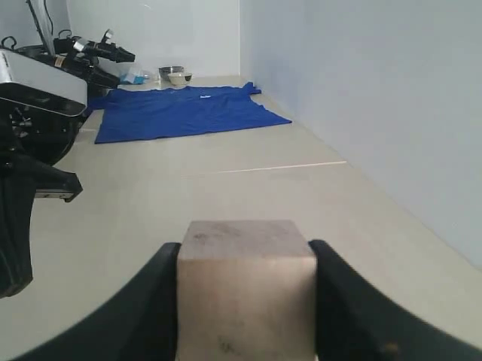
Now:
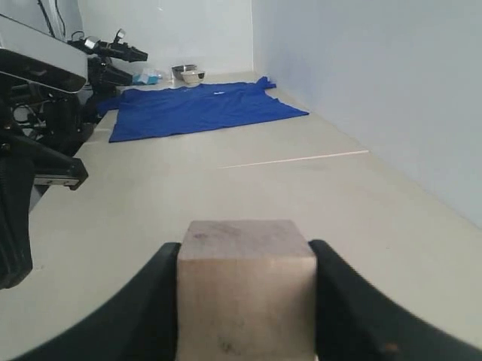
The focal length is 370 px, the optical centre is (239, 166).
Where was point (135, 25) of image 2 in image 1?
[123, 25]
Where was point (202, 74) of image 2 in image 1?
[189, 76]
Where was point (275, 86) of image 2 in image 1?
[260, 92]
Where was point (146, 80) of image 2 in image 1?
[132, 80]
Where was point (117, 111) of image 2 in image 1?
[102, 111]
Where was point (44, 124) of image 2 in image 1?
[29, 123]
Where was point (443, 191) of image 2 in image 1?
[412, 203]
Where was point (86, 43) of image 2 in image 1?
[75, 46]
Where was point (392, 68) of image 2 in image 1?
[369, 86]
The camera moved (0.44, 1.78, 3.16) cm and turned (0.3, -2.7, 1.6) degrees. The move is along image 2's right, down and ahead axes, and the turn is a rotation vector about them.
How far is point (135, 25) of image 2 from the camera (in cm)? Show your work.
In image 1: (123, 25)
Lens distortion: small
With the camera's turn undone = (123, 25) rotated by (-0.3, 2.7, -1.6) degrees = (138, 32)
Shift in y = 32 - 25 = 7 px, too small to triangulate
Estimated depth ≈ 162.4 cm
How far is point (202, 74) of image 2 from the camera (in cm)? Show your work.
In image 1: (189, 76)
Lens distortion: small
With the camera's turn undone = (189, 76) rotated by (-0.3, 2.7, -1.6) degrees = (204, 80)
Shift in y = 80 - 74 = 6 px, too small to triangulate
Estimated depth ≈ 157.1 cm
